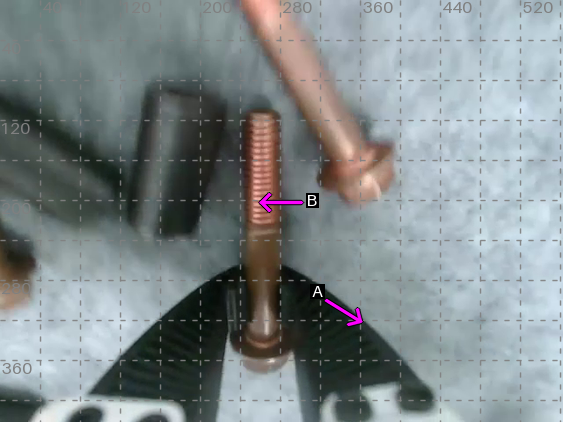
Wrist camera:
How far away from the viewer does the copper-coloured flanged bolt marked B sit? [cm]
10.2cm
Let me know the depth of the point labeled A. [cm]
10.0cm
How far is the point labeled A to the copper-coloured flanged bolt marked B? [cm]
3.9cm
